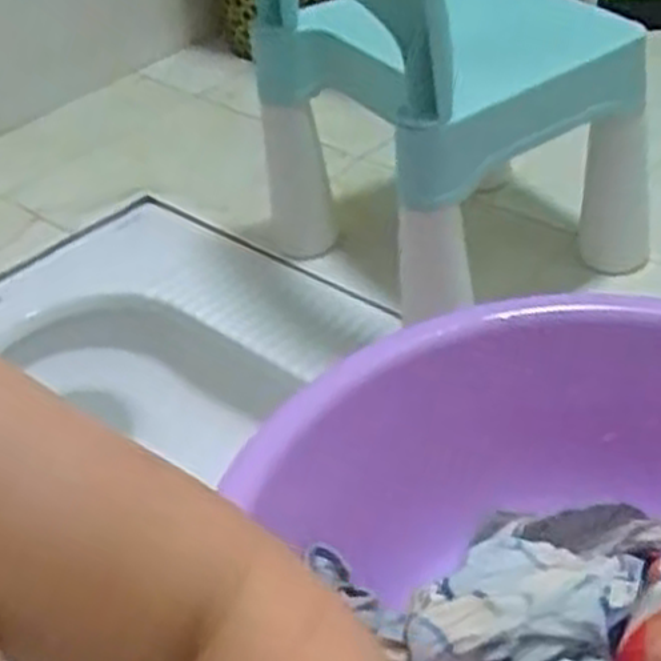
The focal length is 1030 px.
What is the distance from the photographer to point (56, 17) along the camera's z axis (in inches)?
48.57

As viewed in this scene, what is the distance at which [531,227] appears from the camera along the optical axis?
1.07 metres

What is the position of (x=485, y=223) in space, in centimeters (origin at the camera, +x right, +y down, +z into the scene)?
(16.8, -11.6, 110.1)

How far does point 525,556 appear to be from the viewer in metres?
0.60

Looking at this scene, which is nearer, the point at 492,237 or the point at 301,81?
the point at 301,81

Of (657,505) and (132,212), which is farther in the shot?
(132,212)

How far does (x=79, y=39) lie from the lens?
1258 millimetres

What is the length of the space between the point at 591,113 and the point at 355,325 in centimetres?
29.1

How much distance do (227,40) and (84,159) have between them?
0.945 feet

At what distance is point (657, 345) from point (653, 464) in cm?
8.9

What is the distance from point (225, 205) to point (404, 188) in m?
0.36

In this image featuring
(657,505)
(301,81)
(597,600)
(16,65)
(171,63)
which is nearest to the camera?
(597,600)

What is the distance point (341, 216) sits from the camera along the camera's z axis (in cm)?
111.6

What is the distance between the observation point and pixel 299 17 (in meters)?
0.92

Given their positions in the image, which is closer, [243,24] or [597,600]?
[597,600]

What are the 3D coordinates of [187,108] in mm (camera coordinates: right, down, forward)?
(-184, -286, 1330)

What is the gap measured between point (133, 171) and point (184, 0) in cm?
28.8

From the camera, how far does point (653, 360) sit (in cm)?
67.7

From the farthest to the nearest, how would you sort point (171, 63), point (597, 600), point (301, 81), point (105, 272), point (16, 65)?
point (171, 63) > point (16, 65) > point (105, 272) > point (301, 81) > point (597, 600)

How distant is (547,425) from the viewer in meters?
0.74

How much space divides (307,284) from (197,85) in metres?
0.47

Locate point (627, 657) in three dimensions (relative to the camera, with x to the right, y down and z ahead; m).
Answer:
(0.143, 0.157, 0.500)

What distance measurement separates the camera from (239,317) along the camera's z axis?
0.99m
